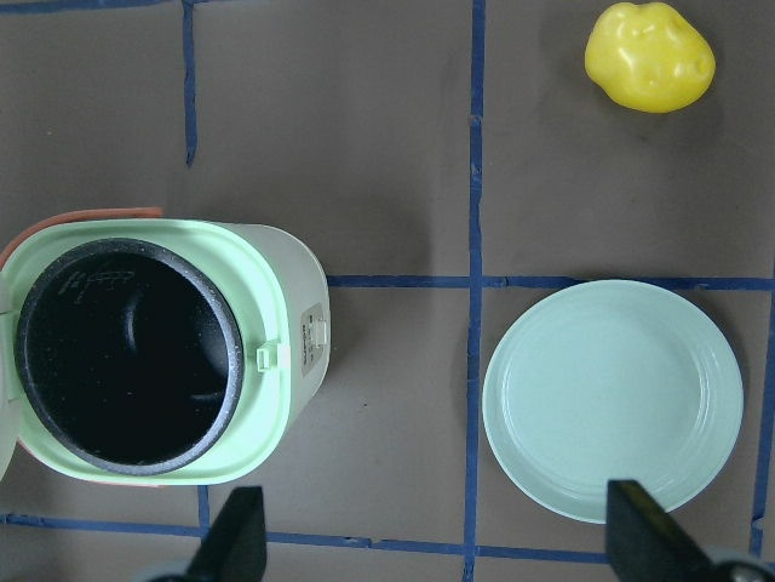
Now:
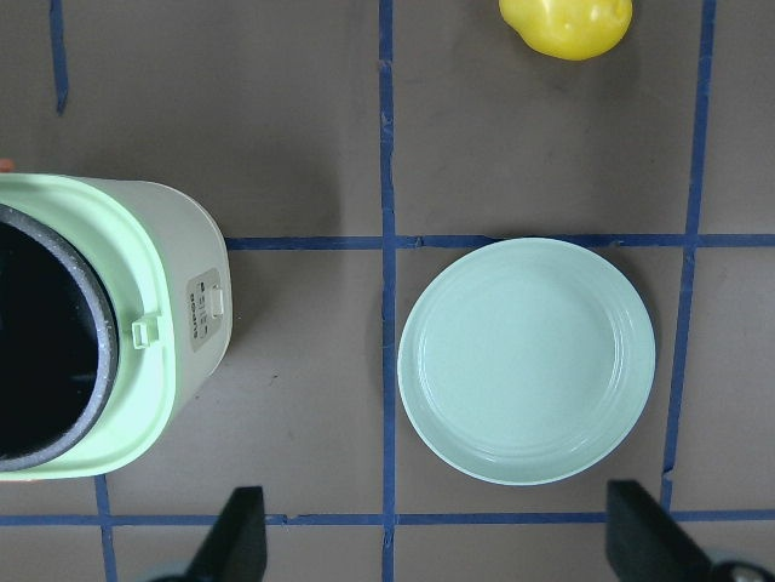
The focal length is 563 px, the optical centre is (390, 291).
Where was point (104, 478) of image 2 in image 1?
[207, 490]
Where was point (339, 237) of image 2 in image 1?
[429, 276]
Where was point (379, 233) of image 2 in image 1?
[467, 273]
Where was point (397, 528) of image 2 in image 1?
[477, 559]
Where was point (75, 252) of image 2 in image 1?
[213, 286]
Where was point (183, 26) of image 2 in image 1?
[296, 88]
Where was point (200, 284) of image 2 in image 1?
[309, 316]
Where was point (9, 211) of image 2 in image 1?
[162, 251]
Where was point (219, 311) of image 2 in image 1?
[323, 341]
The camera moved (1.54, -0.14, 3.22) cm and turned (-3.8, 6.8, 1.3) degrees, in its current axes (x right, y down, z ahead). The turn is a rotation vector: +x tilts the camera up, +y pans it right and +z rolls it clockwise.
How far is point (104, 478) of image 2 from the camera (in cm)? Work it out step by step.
In image 1: (207, 490)
Lens distortion: small
With the camera's turn undone = (207, 490) rotated by (3.8, -6.8, -1.3) degrees = (139, 462)
Shift in x = 139 − 104 = 35 px
Pixels from centre = 139 − 390 = -251 px
Depth = (focal length × move right − pixels from centre × move ahead) ÷ shift = (563 × 1.54 − (-251) × 3.22) ÷ 35 = (867.02 − (-808.22)) ÷ 35 = 1675.24 ÷ 35 = 47.9 cm
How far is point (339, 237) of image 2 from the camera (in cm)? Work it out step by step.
In image 1: (429, 276)
Lens distortion: small
With the camera's turn undone = (429, 276) rotated by (3.8, -6.8, -1.3) degrees = (361, 238)
Shift in x = 361 − 339 = 22 px
Pixels from centre = 361 − 390 = -29 px
Depth = (focal length × move right − pixels from centre × move ahead) ÷ shift = (563 × 1.54 − (-29) × 3.22) ÷ 22 = (867.02 − (-93.38)) ÷ 22 = 960.4 ÷ 22 = 43.7 cm
